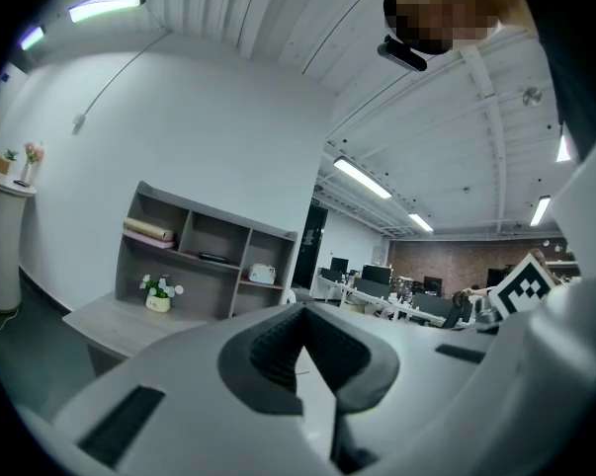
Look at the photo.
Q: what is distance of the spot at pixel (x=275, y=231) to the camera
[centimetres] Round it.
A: 90 cm
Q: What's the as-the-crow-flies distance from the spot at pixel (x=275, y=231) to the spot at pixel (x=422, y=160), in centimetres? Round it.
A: 249 cm
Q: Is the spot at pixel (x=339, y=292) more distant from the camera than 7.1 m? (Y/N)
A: N
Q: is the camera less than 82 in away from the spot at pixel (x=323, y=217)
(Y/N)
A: N
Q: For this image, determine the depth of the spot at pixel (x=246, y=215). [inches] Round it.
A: 33 in
